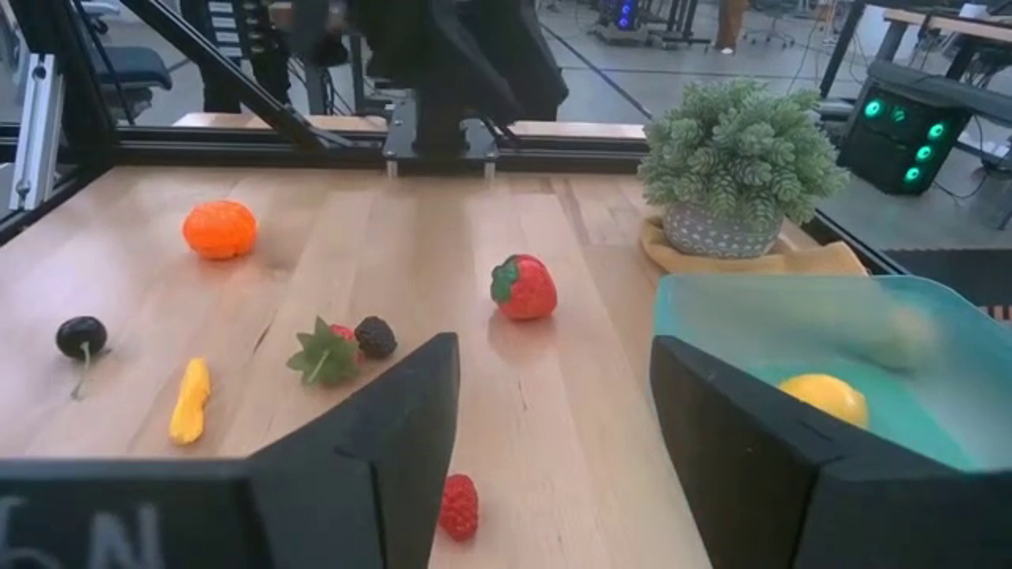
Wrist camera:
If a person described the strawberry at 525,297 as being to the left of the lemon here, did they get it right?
yes
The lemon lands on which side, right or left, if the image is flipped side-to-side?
left
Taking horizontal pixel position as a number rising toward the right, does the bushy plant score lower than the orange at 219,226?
no
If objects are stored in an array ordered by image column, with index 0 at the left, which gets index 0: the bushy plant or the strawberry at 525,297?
the strawberry
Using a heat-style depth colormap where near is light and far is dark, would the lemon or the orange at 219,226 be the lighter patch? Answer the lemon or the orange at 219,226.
the lemon
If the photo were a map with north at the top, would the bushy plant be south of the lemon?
no
